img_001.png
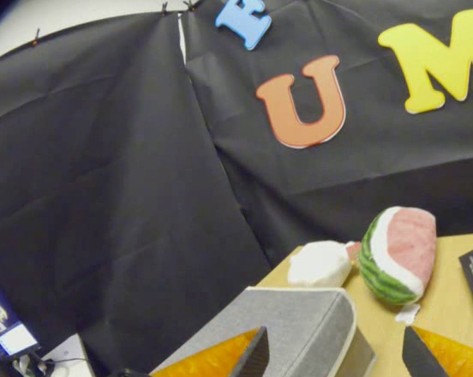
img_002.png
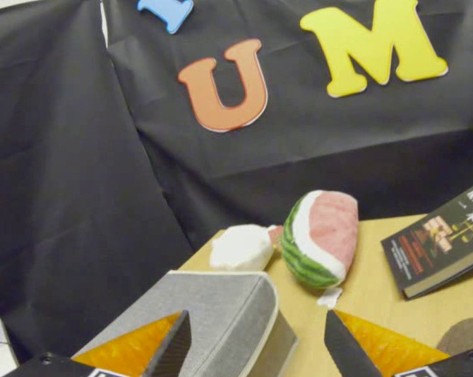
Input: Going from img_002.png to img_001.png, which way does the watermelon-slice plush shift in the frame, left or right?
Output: Right.
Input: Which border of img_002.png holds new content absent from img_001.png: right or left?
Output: Right.
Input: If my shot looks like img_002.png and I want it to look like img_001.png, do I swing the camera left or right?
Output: Left.
